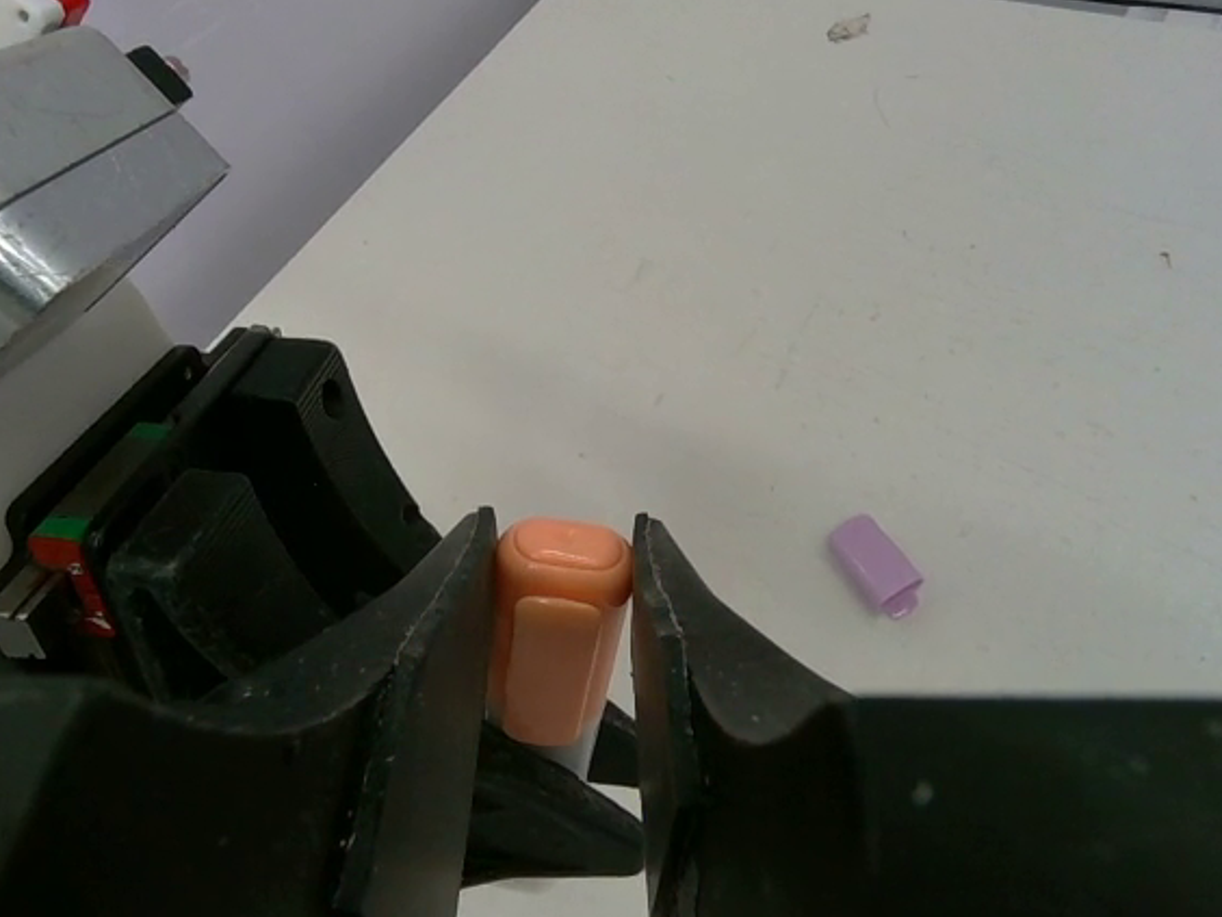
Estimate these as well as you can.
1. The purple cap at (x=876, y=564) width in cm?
About 2.4 cm.
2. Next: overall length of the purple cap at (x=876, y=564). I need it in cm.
About 4.6 cm.
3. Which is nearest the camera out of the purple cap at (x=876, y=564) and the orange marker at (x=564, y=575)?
The orange marker.
